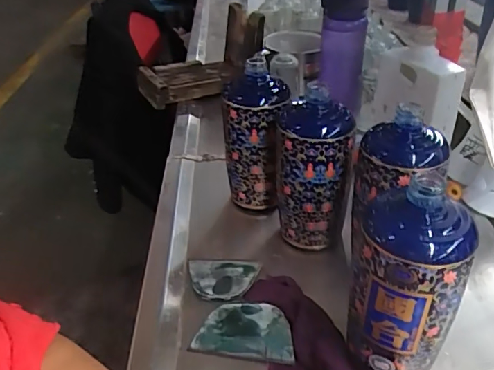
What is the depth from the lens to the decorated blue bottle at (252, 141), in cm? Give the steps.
Edge pixels: (257, 52), (256, 213)
Physical span parallel to the image plane ≈ 20.0 cm
Apparent span = √((257 - 256)² + (213 - 52)²) = 161 px
Focal length ≈ 450 px
Distance = focal length × physical span / apparent span = 450 × 20.0 / 161 = 55.9 cm
